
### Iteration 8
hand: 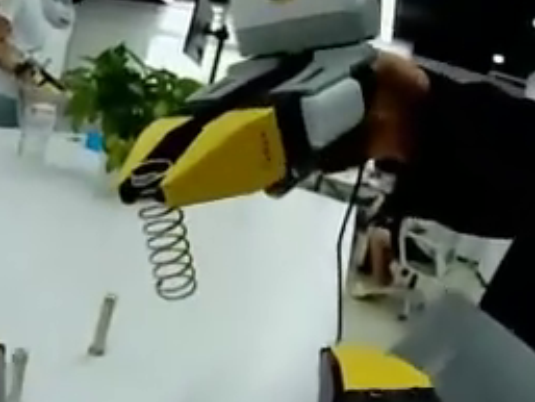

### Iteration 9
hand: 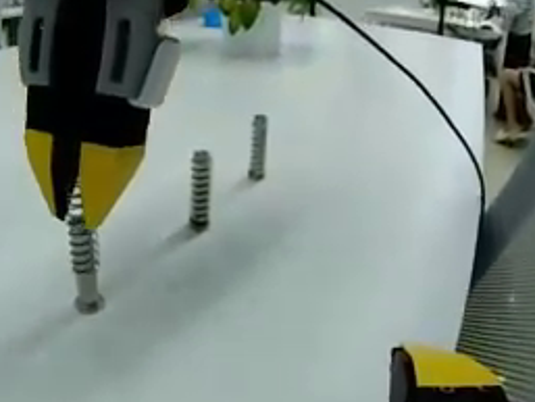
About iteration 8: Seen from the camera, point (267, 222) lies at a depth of 118.2 centimetres.
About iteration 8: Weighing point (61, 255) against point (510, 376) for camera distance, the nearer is point (510, 376).
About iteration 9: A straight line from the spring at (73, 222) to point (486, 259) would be 31.1 centimetres long.
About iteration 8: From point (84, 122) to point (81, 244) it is 41.4 centimetres.
